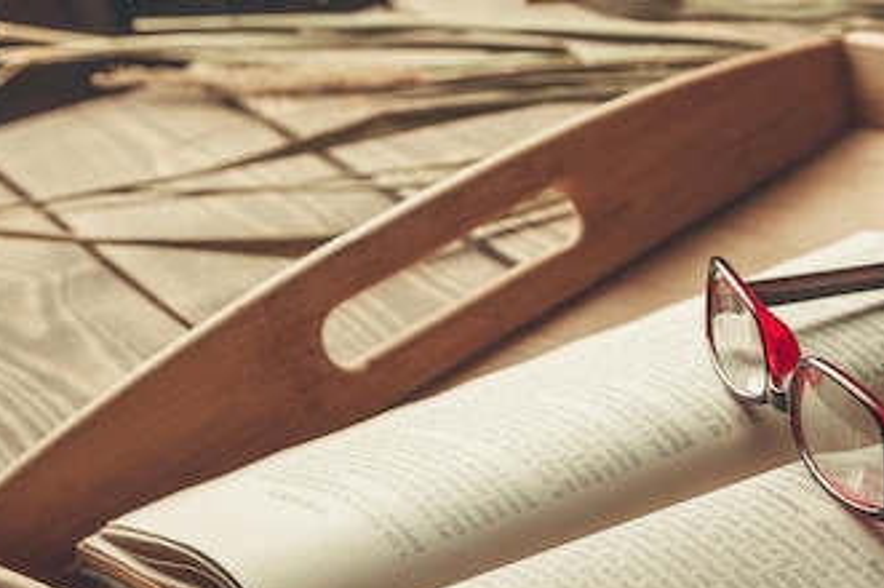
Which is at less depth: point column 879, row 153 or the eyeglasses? the eyeglasses
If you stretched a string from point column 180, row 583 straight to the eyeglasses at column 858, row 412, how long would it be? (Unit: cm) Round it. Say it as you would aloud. fourteen centimetres
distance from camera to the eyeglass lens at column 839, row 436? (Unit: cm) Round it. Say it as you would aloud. fifty-five centimetres
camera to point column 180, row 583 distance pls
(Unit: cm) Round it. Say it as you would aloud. fifty-five centimetres
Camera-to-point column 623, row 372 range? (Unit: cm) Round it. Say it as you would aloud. sixty-one centimetres
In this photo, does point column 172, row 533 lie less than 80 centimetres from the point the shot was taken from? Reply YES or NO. YES
